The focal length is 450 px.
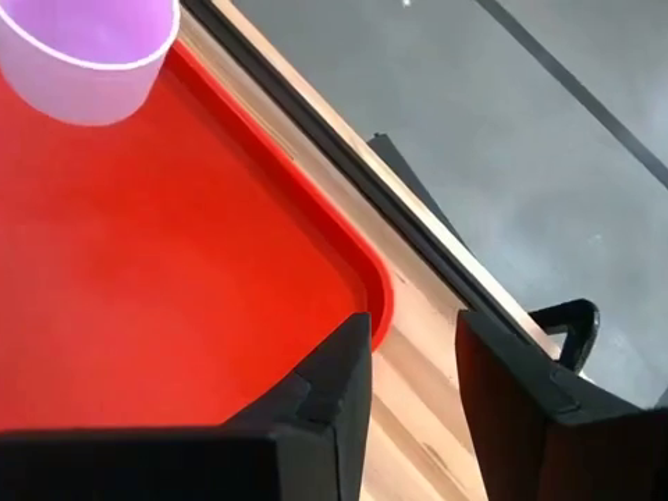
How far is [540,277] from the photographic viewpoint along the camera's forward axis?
1.47 metres

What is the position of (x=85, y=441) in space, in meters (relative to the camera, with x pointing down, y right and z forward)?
(0.015, -0.020, 0.037)

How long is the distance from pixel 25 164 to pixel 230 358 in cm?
25.9

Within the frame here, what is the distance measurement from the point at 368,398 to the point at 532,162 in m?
1.72

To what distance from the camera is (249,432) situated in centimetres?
3.6

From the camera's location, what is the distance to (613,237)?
1.56 m

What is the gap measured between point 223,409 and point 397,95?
1.46 m

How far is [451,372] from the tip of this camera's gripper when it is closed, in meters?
0.34

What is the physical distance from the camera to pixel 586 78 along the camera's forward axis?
1795mm

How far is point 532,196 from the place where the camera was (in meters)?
1.56

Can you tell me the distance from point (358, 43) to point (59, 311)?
1569 millimetres

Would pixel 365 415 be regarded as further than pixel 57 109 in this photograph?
No

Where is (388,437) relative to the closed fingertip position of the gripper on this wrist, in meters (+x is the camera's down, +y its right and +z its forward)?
(0.148, 0.031, 0.290)

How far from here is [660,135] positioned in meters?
1.75

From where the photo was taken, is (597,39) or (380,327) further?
(597,39)

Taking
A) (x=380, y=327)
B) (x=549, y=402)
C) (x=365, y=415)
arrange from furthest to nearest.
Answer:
(x=380, y=327) > (x=365, y=415) > (x=549, y=402)

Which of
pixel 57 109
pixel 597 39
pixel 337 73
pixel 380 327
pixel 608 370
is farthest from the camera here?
pixel 597 39

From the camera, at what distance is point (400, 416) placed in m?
0.41

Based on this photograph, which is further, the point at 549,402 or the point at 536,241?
the point at 536,241

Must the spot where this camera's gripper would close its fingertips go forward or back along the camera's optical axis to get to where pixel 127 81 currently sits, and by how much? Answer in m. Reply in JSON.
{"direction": "forward", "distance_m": 0.156}

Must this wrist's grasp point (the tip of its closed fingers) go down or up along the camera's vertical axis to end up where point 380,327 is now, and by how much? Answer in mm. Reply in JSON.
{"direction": "down", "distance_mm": 51}

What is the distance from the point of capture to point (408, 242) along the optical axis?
1.504ft

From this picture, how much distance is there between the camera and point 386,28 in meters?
1.74

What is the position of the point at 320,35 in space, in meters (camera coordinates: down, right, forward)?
(-0.799, -0.046, 1.681)

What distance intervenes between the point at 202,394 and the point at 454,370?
9.00 inches

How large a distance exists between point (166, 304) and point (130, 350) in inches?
1.85

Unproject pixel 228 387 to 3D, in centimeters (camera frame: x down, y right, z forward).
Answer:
(11.8, -8.9, 39.4)
